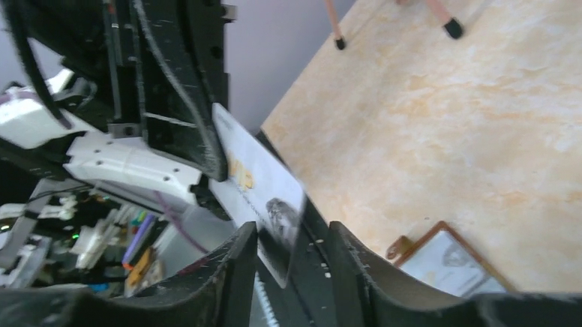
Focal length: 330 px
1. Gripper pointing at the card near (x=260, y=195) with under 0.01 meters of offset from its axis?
no
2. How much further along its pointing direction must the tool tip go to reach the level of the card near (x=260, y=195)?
5 millimeters
